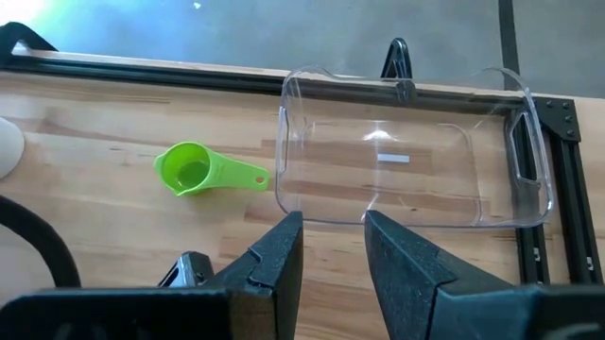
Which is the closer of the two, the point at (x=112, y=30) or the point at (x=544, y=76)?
The point at (x=544, y=76)
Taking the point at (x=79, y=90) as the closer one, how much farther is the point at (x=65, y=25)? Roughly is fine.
Roughly 1179 mm
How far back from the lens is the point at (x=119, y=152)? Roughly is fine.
Roughly 423 mm
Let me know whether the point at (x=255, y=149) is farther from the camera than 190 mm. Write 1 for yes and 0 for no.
1
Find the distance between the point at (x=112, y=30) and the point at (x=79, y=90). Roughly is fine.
Roughly 1480 mm
